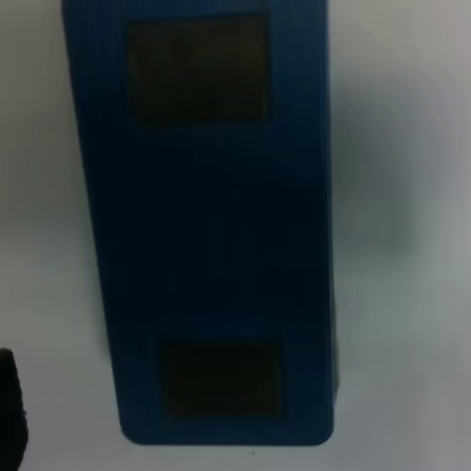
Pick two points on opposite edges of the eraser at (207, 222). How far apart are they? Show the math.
Physical span ~ 5.2 cm
Opposite edges: (91, 225), (330, 219)
Span in the image = sqrt((330 - 91)**2 + (225 - 219)**2) = 239 px
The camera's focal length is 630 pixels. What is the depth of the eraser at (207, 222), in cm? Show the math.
Distance from the camera = focal length * physical span / span in the image = 630 * 5.2 / 239 = 13.7 cm
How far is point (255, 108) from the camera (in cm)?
12.6
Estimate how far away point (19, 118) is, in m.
0.16
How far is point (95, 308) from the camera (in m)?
0.17
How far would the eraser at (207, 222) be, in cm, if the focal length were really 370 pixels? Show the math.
Distance from the camera = focal length * physical span / span in the image = 370 * 5.2 / 239 = 8.1 cm
